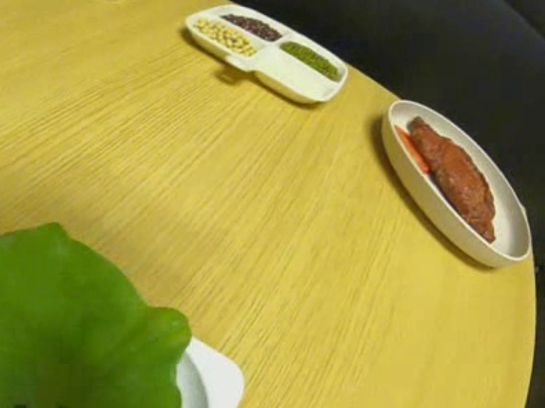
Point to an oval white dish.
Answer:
(513, 228)

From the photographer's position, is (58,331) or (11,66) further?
(11,66)

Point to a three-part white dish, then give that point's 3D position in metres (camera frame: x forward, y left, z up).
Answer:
[266,55], at (0.418, -0.007, 0.159)

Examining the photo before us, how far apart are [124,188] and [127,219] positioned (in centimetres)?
2.6

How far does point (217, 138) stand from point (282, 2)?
0.38 m

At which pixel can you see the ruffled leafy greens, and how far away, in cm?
(44,345), 13.4 cm

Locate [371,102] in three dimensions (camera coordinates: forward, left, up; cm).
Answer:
(49.5, -12.2, 12.5)

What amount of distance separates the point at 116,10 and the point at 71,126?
226 mm

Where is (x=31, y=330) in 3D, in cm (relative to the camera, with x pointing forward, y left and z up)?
(13.4, 8.1, -5.1)

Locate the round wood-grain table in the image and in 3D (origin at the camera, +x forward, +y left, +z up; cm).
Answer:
[258,276], at (24.8, 0.7, -4.4)

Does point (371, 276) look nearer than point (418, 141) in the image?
Yes

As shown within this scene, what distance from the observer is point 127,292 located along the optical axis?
0.16 meters

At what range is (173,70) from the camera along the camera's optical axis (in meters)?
0.36

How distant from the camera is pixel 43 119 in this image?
25.4 cm

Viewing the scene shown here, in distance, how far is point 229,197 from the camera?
27.9 centimetres

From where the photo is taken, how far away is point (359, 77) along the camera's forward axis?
535mm

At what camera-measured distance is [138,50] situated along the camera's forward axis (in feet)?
1.19

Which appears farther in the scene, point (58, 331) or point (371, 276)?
point (371, 276)

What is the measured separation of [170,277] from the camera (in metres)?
0.22

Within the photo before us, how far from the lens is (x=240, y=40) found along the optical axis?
1.378 ft

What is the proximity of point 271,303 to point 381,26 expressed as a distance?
0.50 m
